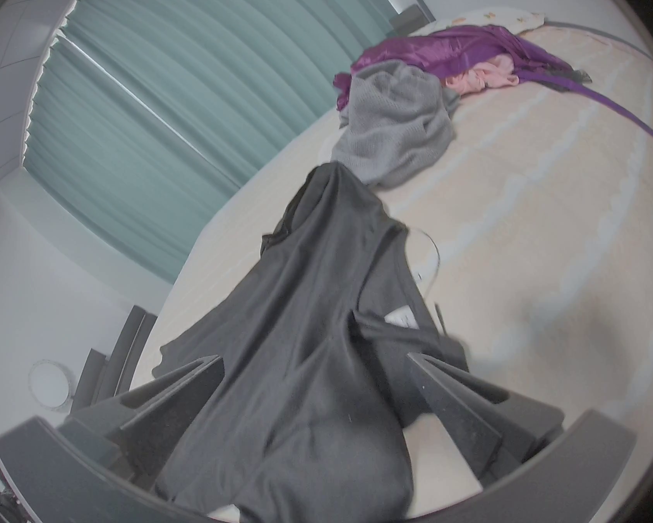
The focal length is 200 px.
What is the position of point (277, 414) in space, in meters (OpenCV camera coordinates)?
(-0.035, 0.116, 0.127)

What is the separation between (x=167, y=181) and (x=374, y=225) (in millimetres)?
1820

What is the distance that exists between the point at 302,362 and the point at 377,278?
9.0 cm

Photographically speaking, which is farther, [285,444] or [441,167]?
[441,167]

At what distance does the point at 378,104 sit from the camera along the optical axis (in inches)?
7.34

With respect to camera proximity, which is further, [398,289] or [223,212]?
[223,212]

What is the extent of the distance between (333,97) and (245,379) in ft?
4.962

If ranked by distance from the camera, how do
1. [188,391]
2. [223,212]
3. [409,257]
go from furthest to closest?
[223,212] > [409,257] > [188,391]

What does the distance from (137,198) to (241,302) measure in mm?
1956

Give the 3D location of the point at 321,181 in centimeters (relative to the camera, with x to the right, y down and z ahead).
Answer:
(-0.5, -9.9, 23.9)

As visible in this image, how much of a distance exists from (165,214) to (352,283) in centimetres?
200.3

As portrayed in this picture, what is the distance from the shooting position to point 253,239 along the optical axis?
1.337 feet

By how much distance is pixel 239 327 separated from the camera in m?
0.237

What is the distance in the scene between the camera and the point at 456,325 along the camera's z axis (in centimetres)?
10.8

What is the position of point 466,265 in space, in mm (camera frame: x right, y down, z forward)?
(96, 3, 124)

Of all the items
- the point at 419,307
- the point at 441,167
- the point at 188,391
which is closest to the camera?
the point at 188,391

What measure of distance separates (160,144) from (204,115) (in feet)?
1.404

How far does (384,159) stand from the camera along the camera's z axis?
0.640 ft

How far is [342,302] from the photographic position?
165 millimetres

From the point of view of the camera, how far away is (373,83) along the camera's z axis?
0.607 ft

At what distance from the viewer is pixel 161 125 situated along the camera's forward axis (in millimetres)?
969

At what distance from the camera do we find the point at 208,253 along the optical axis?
0.670 meters

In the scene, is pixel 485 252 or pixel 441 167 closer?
pixel 485 252
